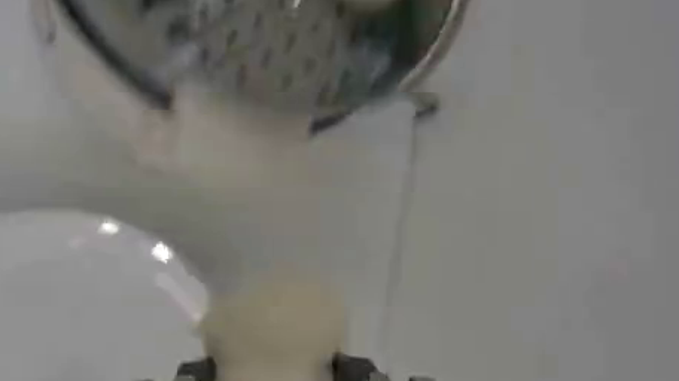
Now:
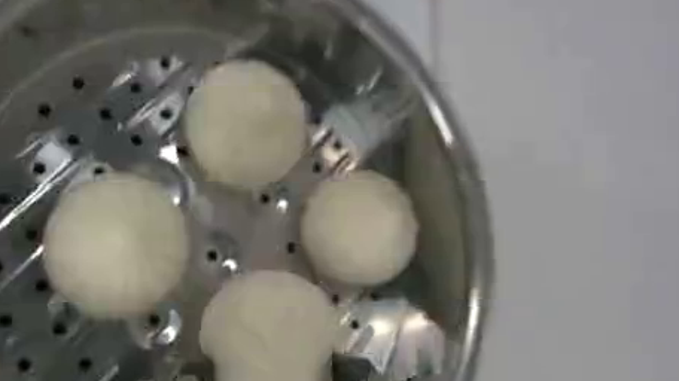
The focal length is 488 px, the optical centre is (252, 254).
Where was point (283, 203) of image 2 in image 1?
out of view
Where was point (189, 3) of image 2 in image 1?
out of view
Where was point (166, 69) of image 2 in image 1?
out of view
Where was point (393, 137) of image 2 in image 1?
out of view
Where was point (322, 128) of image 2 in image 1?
out of view
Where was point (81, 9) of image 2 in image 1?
out of view
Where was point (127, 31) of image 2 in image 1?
out of view
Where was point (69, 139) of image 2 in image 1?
out of view
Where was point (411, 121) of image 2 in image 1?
out of view
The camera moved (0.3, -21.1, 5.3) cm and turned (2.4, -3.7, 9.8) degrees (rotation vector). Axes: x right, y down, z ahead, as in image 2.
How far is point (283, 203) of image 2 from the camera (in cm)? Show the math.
Match in image 1: out of view, so can't triangulate
Estimated depth ≈ 31.1 cm
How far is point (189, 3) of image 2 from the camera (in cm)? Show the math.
Match in image 1: out of view, so can't triangulate
Estimated depth ≈ 28.0 cm
